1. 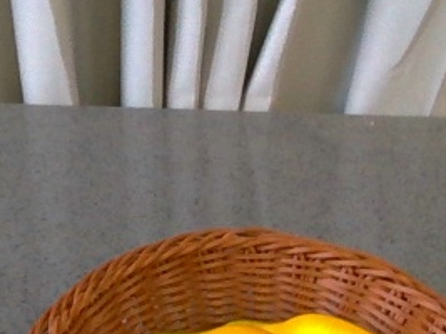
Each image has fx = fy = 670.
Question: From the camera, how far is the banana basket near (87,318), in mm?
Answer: 342 millimeters

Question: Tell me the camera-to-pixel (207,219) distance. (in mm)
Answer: 521 millimeters

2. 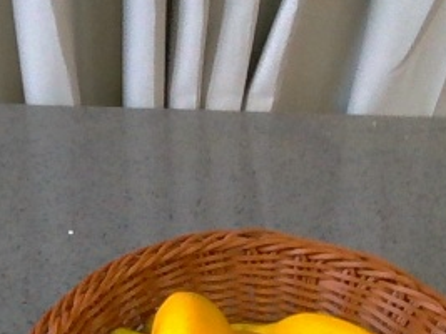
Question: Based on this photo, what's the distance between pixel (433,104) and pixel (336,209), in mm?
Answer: 191 millimeters

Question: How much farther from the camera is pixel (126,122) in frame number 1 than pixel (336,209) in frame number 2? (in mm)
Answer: 105 millimeters

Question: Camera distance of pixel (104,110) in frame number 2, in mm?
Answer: 671 millimeters

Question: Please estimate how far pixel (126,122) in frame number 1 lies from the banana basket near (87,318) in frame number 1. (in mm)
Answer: 336 millimeters

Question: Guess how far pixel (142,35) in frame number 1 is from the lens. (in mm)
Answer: 630 millimeters

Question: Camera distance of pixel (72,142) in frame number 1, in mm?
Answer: 610 millimeters

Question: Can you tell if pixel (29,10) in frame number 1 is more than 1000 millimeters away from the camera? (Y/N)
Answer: N

